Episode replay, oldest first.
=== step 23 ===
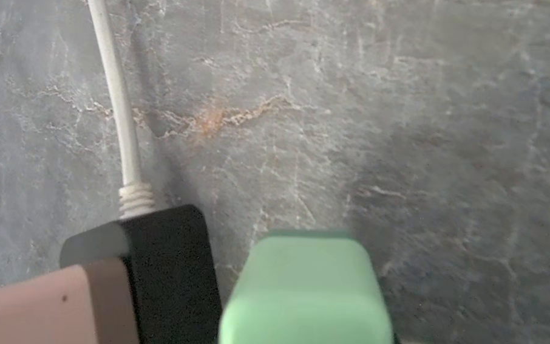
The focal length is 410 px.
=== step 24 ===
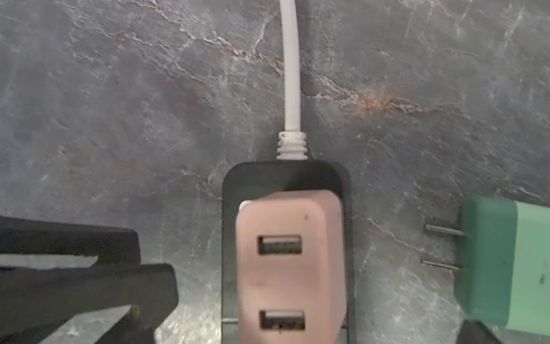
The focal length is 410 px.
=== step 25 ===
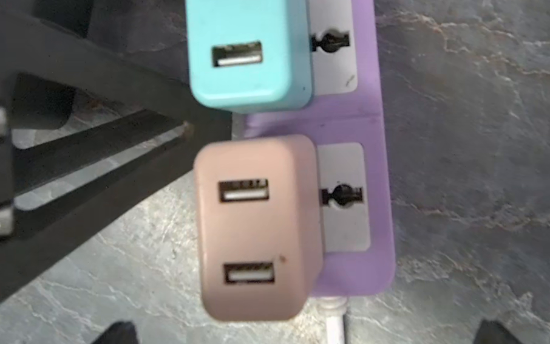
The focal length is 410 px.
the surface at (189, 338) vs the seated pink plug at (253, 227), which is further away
the surface at (189, 338)
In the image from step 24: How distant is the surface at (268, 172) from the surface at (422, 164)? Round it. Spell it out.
seven centimetres
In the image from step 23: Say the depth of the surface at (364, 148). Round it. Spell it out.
twelve centimetres
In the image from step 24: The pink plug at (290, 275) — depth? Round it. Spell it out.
eleven centimetres
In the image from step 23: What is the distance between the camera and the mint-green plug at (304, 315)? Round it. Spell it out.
six centimetres
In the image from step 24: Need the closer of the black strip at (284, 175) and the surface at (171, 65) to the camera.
the black strip at (284, 175)
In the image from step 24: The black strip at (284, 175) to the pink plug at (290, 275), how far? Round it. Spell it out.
five centimetres
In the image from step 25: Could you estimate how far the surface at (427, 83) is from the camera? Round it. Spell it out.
sixteen centimetres
